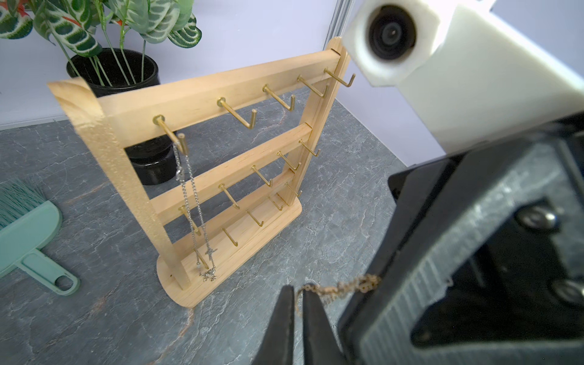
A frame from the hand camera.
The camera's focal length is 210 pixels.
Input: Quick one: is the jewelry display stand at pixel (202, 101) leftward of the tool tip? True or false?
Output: true
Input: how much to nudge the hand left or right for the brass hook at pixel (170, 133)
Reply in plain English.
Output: To line the gripper up with the brass hook at pixel (170, 133), it needs to move 2.7 in to the left.
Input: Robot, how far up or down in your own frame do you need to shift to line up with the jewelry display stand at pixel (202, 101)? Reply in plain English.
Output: The up/down offset of the jewelry display stand at pixel (202, 101) from the tool axis, in the end effector's frame, is 2.8 in up.
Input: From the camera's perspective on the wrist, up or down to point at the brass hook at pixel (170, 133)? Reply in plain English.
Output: The gripper, to aim squarely at the brass hook at pixel (170, 133), must move in the image up.
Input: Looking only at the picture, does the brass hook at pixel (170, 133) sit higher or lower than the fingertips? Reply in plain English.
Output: In the picture, the brass hook at pixel (170, 133) appears higher than the fingertips.
